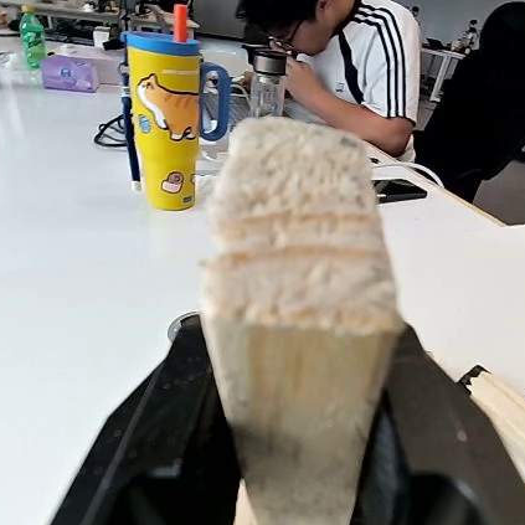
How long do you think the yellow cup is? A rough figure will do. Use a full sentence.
The real-world length of the yellow cup comes to approximately 208 mm.

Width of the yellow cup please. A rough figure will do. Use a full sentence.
The width of the yellow cup is 134 mm.

